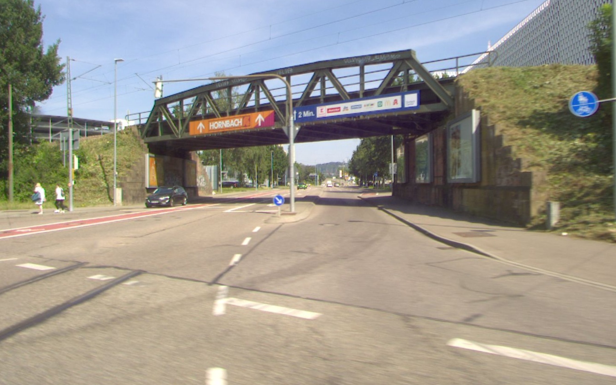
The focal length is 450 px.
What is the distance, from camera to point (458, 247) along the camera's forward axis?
35.6 feet

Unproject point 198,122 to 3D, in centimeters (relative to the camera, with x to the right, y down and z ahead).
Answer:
(-859, -527, 3560)

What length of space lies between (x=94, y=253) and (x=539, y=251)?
976 centimetres

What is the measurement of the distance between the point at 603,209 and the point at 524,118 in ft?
18.3

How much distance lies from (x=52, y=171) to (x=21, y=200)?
3.39m

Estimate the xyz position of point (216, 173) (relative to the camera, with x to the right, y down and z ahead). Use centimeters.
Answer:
(-1334, -271, 6664)

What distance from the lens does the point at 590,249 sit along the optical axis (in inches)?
373

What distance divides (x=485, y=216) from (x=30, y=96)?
35.7m

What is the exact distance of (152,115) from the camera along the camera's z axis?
131 ft

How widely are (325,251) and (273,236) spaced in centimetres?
316

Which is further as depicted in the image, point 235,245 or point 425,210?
point 425,210

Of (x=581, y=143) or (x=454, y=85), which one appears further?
(x=454, y=85)

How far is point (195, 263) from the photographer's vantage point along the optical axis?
8657 mm

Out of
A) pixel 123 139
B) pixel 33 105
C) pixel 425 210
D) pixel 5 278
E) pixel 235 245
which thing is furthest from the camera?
pixel 33 105

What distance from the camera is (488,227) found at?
47.0 feet

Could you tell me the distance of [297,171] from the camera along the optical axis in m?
21.0

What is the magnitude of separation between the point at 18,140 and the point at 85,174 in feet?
28.1

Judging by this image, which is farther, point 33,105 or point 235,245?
point 33,105

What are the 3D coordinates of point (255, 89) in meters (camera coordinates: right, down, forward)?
(-3.71, -7.05, 32.38)

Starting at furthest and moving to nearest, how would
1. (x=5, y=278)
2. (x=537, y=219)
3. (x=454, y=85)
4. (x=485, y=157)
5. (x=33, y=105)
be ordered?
1. (x=33, y=105)
2. (x=454, y=85)
3. (x=485, y=157)
4. (x=537, y=219)
5. (x=5, y=278)

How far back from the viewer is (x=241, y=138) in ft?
128

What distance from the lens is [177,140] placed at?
134 feet

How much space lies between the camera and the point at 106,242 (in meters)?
12.2
